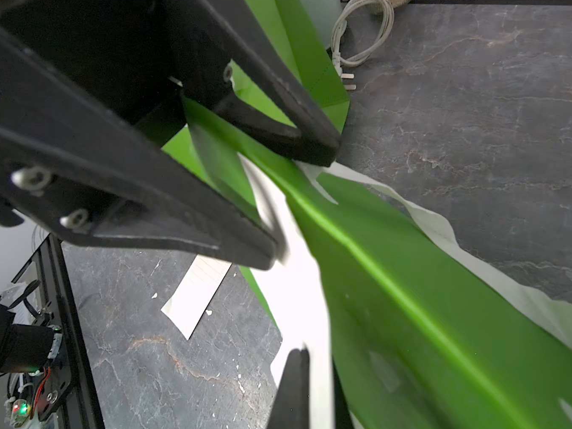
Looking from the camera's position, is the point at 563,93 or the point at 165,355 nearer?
the point at 563,93

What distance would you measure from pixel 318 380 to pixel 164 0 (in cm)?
12.0

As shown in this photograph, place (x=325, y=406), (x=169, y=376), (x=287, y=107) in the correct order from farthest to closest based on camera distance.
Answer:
(x=169, y=376) → (x=287, y=107) → (x=325, y=406)

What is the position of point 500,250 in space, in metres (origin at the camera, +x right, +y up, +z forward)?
(0.188, -0.029, 0.236)

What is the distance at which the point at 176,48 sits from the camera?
110mm

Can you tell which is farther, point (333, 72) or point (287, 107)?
point (333, 72)

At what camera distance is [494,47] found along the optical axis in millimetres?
310

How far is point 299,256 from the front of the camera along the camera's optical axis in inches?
3.34

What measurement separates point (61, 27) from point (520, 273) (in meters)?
0.306

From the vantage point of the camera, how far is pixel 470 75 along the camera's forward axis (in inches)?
12.32

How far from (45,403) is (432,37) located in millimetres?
739

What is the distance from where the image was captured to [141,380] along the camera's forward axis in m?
0.394

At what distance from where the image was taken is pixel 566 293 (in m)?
0.203

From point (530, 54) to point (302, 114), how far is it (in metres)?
0.352

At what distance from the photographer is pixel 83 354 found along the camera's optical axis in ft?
1.581

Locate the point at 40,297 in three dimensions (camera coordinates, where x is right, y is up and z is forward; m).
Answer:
(-0.487, -0.152, 0.618)

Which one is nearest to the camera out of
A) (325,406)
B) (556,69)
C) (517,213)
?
(325,406)

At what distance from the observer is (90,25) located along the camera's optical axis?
0.083 metres

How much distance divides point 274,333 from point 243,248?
26.6 centimetres

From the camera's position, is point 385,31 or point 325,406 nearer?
point 325,406

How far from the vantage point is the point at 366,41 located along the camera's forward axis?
425 millimetres

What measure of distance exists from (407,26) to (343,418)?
1.568 feet

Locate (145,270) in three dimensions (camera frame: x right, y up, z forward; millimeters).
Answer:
(-225, -83, 484)
